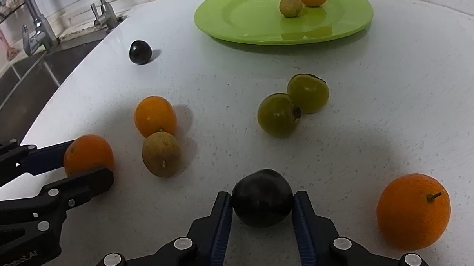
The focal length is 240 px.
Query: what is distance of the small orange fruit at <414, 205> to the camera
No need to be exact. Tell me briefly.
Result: About 4 in from the camera.
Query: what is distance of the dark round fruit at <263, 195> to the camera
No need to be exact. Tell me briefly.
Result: About 4 in from the camera.
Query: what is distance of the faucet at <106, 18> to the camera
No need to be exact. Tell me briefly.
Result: About 14 in from the camera.
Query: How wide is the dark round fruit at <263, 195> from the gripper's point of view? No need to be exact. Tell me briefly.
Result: Somewhere near 1 in.
